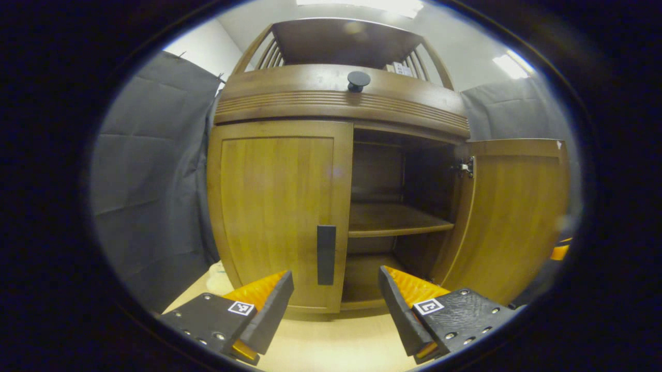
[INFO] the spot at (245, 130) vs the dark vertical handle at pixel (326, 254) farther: dark vertical handle at pixel (326, 254)
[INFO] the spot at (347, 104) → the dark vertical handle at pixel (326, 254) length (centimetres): 22.5
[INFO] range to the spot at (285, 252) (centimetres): 20.6
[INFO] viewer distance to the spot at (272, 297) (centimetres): 8.6
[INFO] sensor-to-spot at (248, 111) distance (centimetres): 17.4
